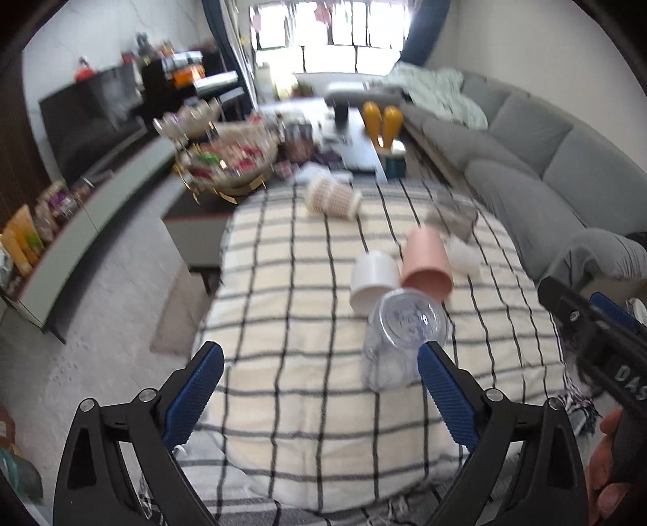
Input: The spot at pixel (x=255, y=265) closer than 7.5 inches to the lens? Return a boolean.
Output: False
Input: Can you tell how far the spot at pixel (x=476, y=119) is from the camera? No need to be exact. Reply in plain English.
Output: In camera coordinates, the spot at pixel (x=476, y=119) has a depth of 54 inches.
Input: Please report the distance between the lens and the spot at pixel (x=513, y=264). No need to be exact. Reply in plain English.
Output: In camera coordinates, the spot at pixel (x=513, y=264) has a depth of 15 inches.
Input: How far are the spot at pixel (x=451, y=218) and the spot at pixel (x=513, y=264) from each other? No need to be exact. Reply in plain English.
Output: In the real scene, the spot at pixel (x=451, y=218) and the spot at pixel (x=513, y=264) are separated by 6 inches, point to point.
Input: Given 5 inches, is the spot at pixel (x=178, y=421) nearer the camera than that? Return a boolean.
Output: True
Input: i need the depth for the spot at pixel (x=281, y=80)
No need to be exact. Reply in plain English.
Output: The z-distance from the camera to the spot at pixel (x=281, y=80) is 134 inches.
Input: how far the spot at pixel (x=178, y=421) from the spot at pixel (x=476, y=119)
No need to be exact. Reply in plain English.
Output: Between the spot at pixel (x=178, y=421) and the spot at pixel (x=476, y=119), the distance is 88 inches.
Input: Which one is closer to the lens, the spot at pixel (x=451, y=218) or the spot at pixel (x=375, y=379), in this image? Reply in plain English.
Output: Looking at the spot at pixel (x=451, y=218) and the spot at pixel (x=375, y=379), what sits nearer the lens is the spot at pixel (x=375, y=379).
